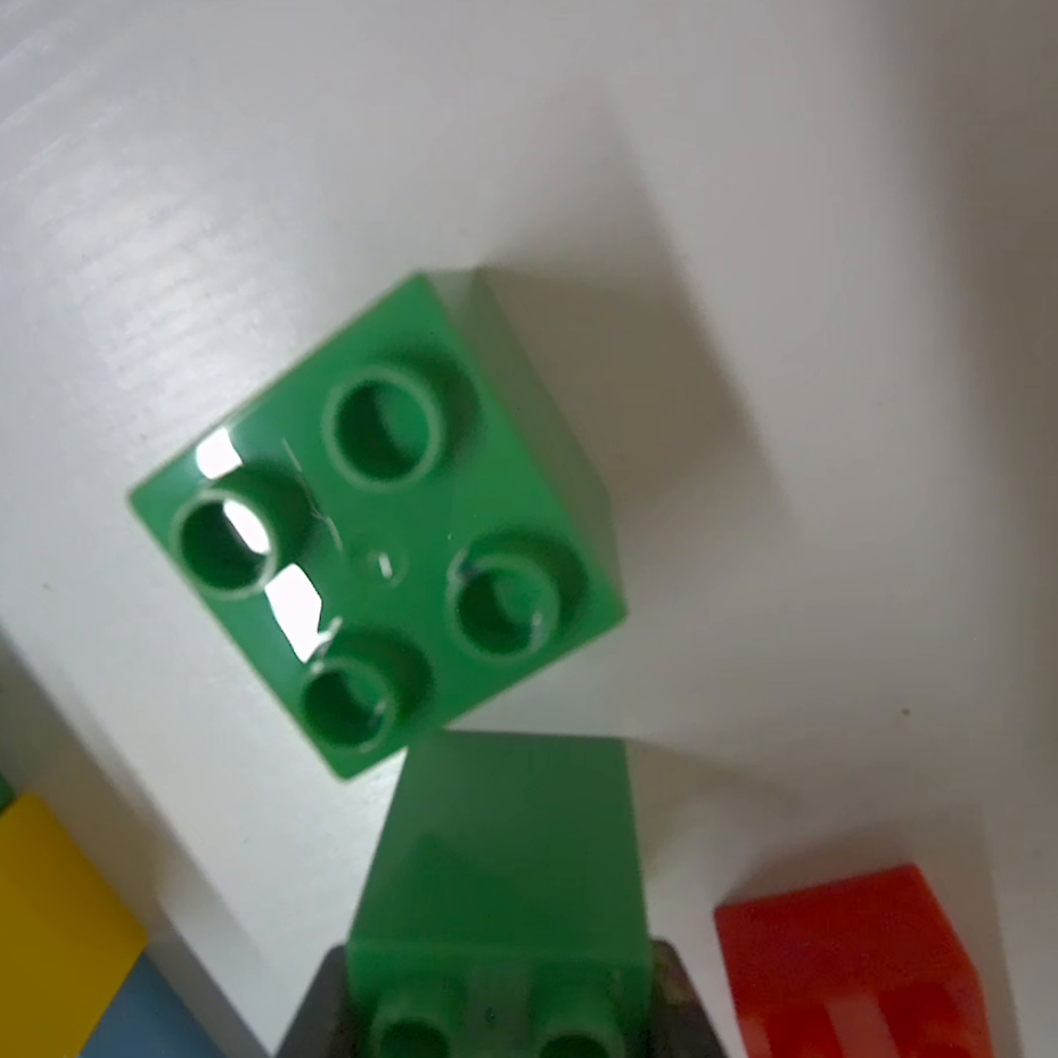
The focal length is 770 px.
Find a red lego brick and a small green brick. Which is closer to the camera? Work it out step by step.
Red lego brick: pixel (860, 1006), depth: about 10.2 cm
Small green brick: pixel (503, 938), depth: about 7.8 cm
Comparison: 7.8 < 10.2
Answer: small green brick
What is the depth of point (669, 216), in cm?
8.8
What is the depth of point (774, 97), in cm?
8.4
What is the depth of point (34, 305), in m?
0.094
